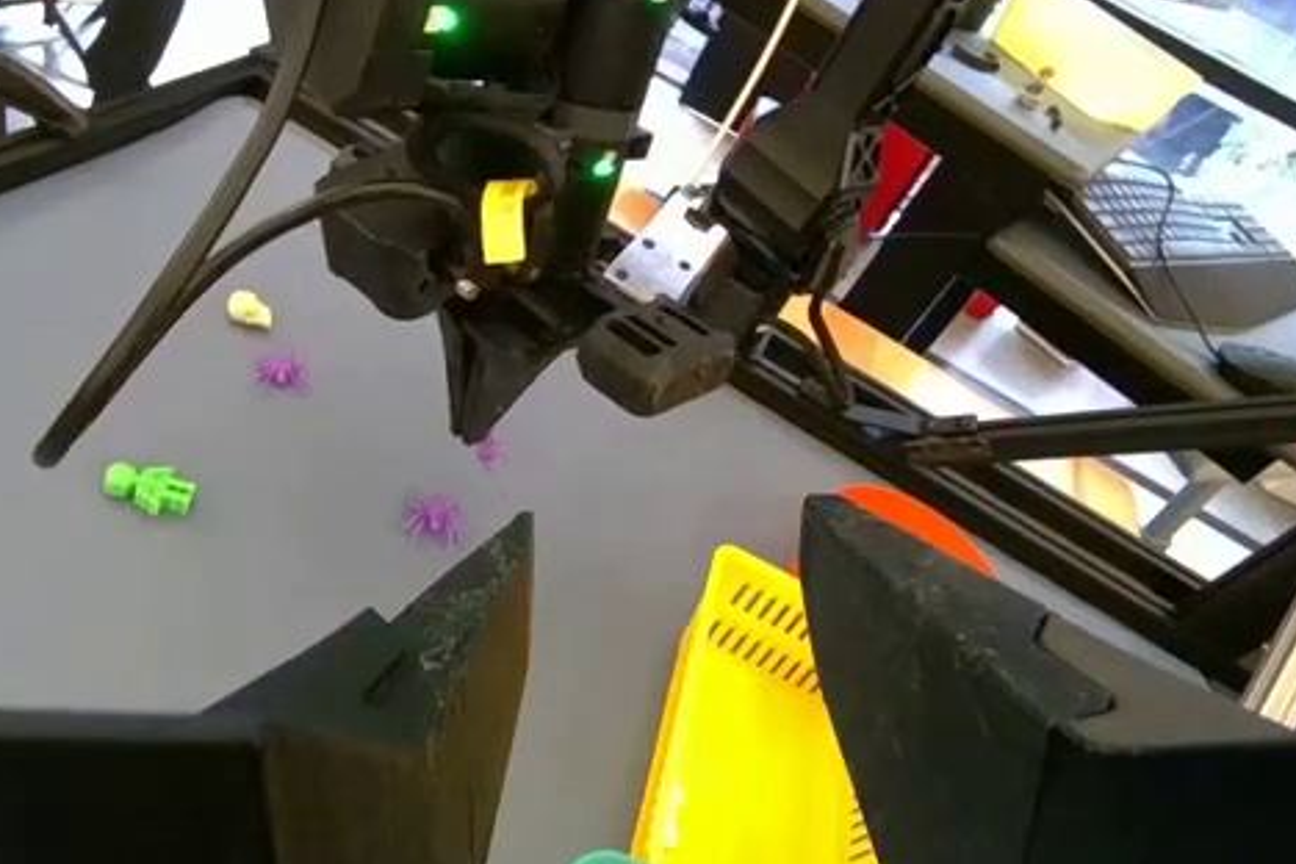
Input: Do you know how wide the yellow basket at (1120, 78) is?
A. 336 millimetres B. 175 millimetres C. 92 millimetres D. 48 millimetres
Output: C. 92 millimetres
Input: What's the distance to the yellow basket at (1120, 78) from the camera position?
A. 903 millimetres B. 499 millimetres
Output: A. 903 millimetres
Input: Please tell me how long the yellow basket at (1120, 78) is.
A. 198 millimetres B. 314 millimetres
Output: A. 198 millimetres
Input: what is distance of the purple spider at (430, 513) to the camera
A. 841 millimetres B. 1186 millimetres C. 423 millimetres D. 597 millimetres
Output: C. 423 millimetres
